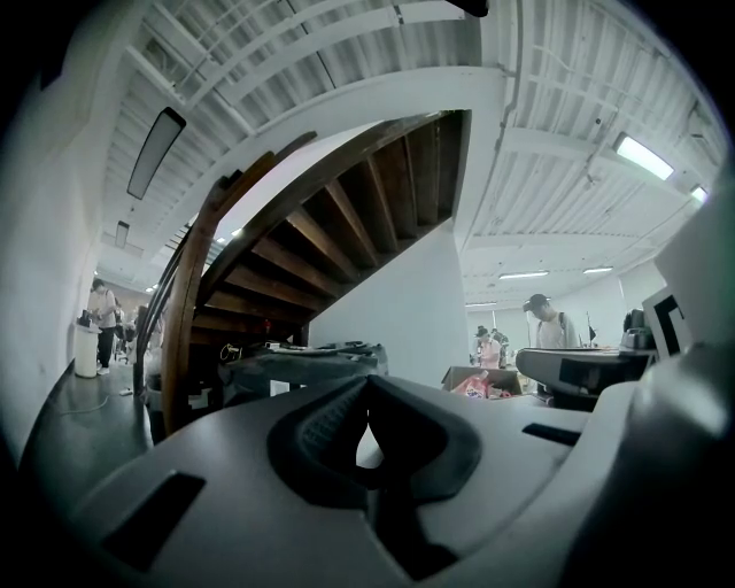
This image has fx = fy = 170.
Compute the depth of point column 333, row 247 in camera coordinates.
Close to 4.8 feet.
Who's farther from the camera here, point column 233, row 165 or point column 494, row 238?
That's point column 494, row 238.
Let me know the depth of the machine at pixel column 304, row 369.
Its depth is about 2.0 feet.
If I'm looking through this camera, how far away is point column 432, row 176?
About 4.3 feet.
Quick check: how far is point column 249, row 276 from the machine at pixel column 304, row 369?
It comes to 3.0 feet.
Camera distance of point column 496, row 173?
Close to 3.8 feet.
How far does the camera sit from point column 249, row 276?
Roughly 3.8 feet.
